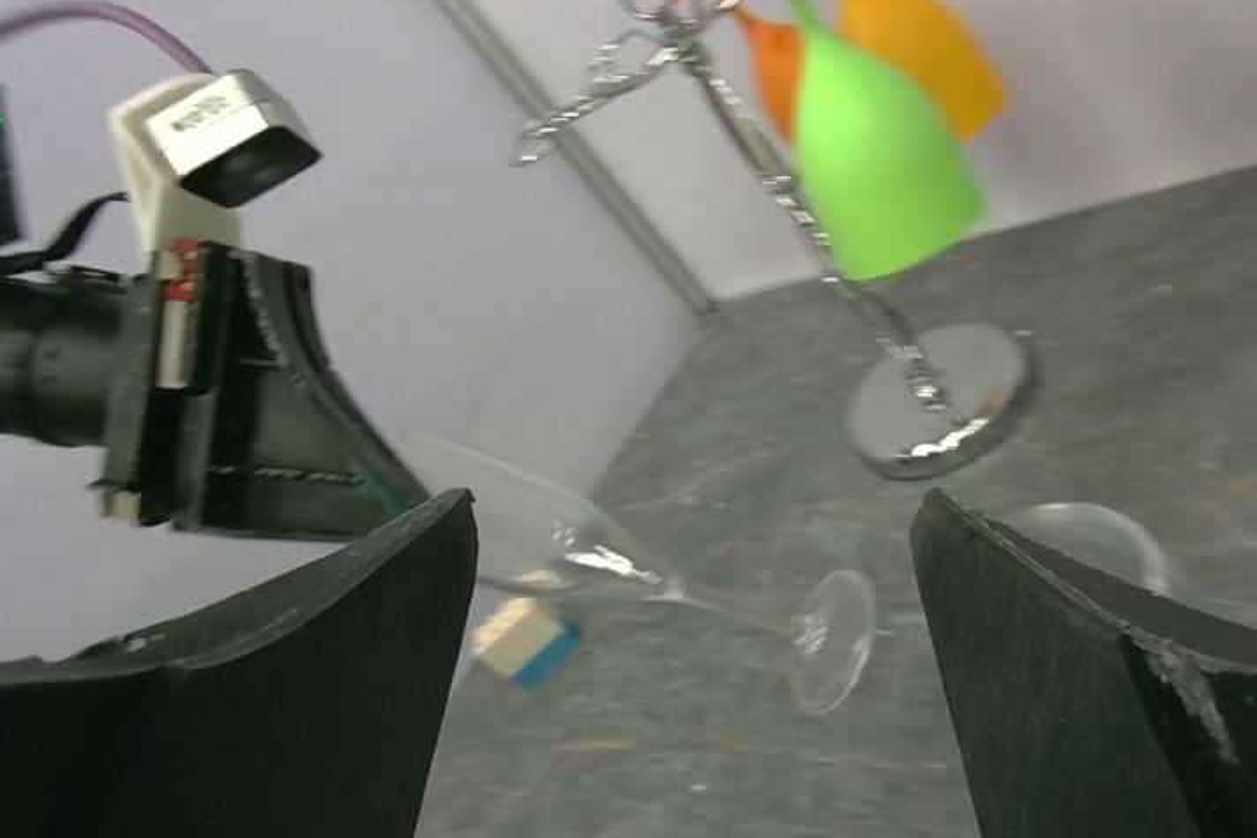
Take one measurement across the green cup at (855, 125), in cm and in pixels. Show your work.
Physical span ~ 6.6 cm
Edges: (798, 152), (926, 92)
Span in pixels = sqrt((926 - 798)**2 + (152 - 92)**2) = 141 px
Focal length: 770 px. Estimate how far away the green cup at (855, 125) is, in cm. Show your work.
Distance from the camera = focal length * physical span / span in pixels = 770 * 6.6 / 141 = 36.0 cm
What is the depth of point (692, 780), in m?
0.481
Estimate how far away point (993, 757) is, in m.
0.108
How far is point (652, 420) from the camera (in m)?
0.886
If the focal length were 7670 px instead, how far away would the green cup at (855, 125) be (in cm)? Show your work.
Distance from the camera = focal length * physical span / span in pixels = 7670 * 6.6 / 141 = 359.0 cm
